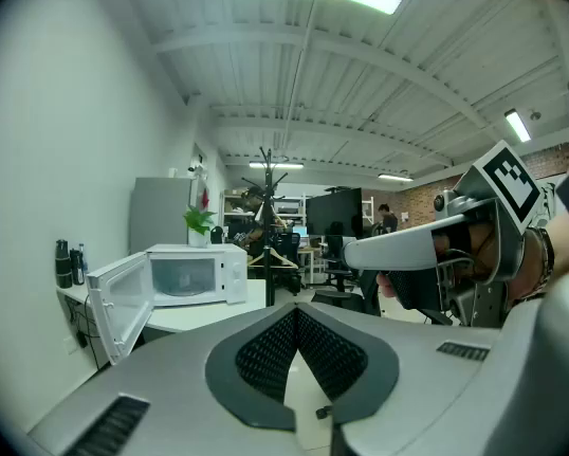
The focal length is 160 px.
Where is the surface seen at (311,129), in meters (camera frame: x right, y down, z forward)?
(0.440, -1.693, 2.440)

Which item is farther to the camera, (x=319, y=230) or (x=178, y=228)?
(x=319, y=230)

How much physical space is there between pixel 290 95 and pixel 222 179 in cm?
274.4

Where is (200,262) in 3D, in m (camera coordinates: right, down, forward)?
(-0.412, 0.171, 0.737)

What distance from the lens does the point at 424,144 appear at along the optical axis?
8.337 feet

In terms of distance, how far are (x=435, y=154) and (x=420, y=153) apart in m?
0.66

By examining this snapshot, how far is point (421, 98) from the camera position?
141.1 centimetres

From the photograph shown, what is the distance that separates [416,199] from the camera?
4148 millimetres

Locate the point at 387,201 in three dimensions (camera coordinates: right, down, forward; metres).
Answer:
(3.355, -0.858, 4.549)

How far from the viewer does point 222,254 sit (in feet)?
2.30

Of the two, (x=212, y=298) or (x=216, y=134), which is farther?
(x=216, y=134)

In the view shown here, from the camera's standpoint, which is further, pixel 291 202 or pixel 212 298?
pixel 291 202

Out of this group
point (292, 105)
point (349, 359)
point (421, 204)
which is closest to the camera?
point (349, 359)

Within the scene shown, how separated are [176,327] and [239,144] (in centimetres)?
363.4

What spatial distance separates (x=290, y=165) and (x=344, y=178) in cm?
173.8

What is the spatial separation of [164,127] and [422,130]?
4109 millimetres

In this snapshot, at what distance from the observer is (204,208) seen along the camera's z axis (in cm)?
140.8

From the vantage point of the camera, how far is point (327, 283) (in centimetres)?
277.8

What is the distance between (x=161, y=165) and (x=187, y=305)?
1563mm

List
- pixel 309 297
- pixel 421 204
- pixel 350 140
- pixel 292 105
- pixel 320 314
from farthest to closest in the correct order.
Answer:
pixel 421 204, pixel 350 140, pixel 309 297, pixel 292 105, pixel 320 314

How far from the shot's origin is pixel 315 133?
2.54 meters

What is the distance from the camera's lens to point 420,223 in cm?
404.8

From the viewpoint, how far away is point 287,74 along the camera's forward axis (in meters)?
1.46
